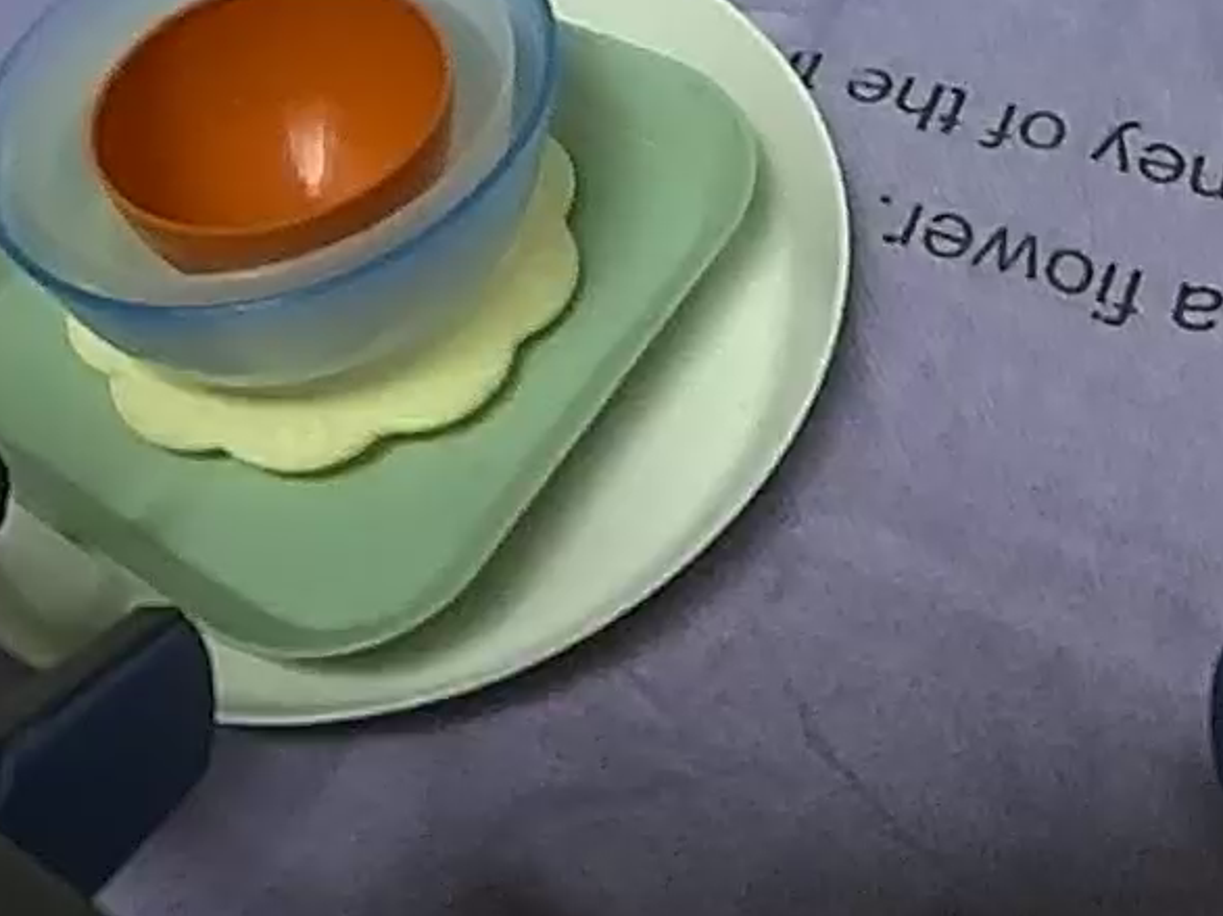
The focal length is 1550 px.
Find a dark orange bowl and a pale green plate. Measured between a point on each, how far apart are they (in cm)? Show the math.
Dark orange bowl: pixel (284, 109), depth ≈ 28.3 cm
Pale green plate: pixel (341, 560), depth ≈ 25.1 cm
Difference in the image plane ≈ 8.0 cm
Depth difference = 28.3 - 25.1 = 3.2 cm
Distance = √(difference in the image plane² + depth difference²) = √(8.0² + 3.2²) = 8.6 cm
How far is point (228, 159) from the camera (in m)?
0.28
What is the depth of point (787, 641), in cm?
24.7
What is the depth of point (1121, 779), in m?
0.23
